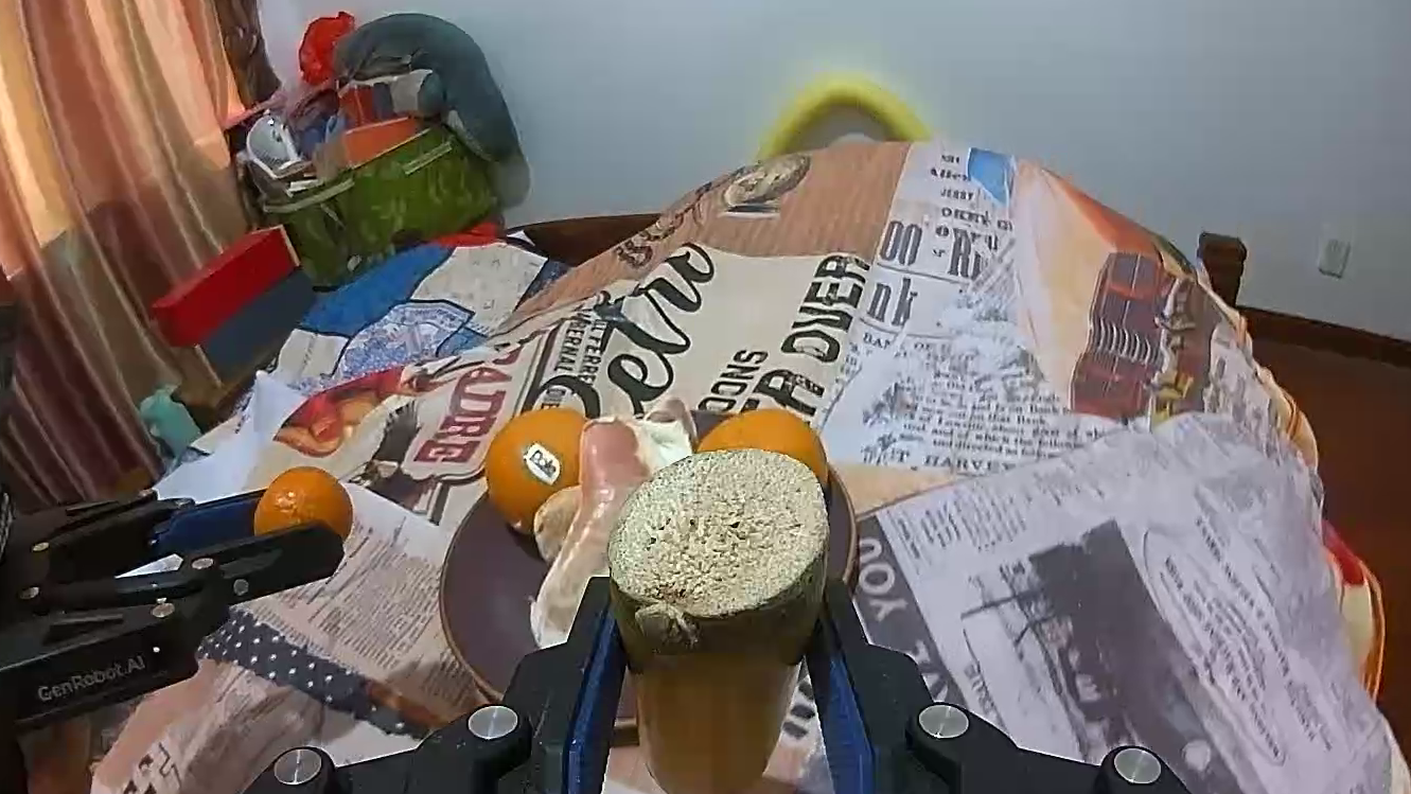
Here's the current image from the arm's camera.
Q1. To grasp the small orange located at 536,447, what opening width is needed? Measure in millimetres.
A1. 61 millimeters.

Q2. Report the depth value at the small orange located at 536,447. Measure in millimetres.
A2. 297 millimeters.

